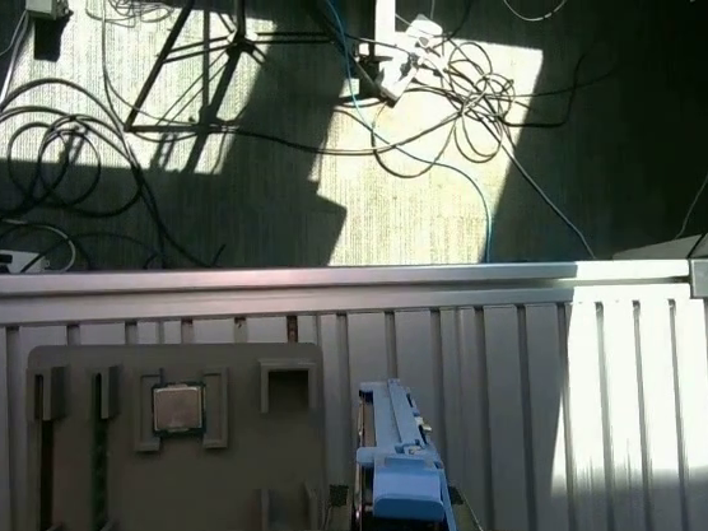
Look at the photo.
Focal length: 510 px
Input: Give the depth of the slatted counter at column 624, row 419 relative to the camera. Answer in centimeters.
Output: 46.1 centimeters.
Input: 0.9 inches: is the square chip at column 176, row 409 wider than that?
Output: Yes.
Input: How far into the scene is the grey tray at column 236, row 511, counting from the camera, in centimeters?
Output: 37.4 centimeters.
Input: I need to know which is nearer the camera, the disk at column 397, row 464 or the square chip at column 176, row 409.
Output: The disk.
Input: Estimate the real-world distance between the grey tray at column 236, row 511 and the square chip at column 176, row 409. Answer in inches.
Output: 3.5 inches.
